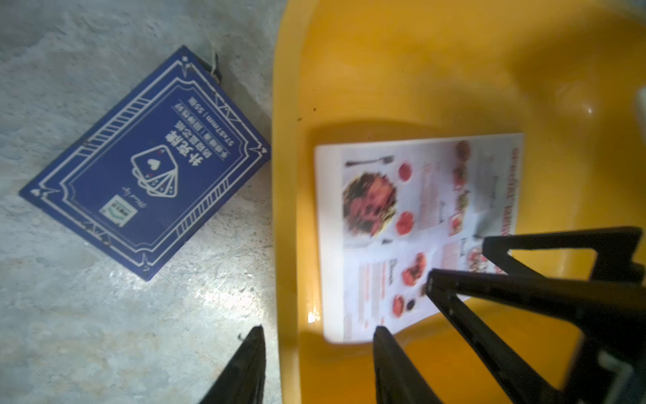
fingers-to-yellow plastic tray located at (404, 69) vertical offset, tool frame (centimeters) = up 10
end effector approach distance the yellow plastic tray (centimeters) = 10
lateral correction for the yellow plastic tray (centimeters) = right 6
